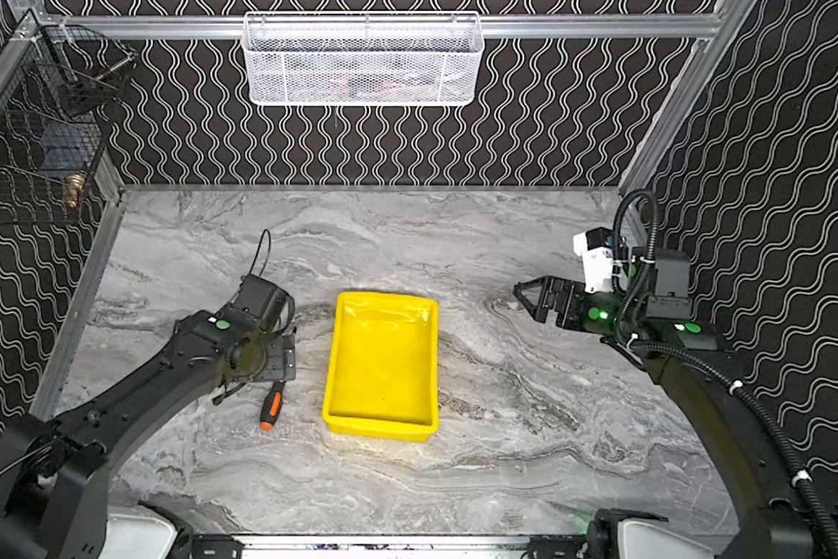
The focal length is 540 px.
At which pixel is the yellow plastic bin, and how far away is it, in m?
(381, 379), 0.932 m
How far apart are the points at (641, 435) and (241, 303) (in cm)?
68.4
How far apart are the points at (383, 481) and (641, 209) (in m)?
0.876
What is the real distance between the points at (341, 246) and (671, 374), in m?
0.672
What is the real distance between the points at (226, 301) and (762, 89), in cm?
99.2
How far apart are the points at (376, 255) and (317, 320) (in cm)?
19.1
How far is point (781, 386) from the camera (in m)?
0.821
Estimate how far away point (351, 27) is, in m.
0.929
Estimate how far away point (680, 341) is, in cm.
57.6
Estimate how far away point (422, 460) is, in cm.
85.7
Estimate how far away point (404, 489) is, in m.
0.832
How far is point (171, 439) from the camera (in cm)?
87.8
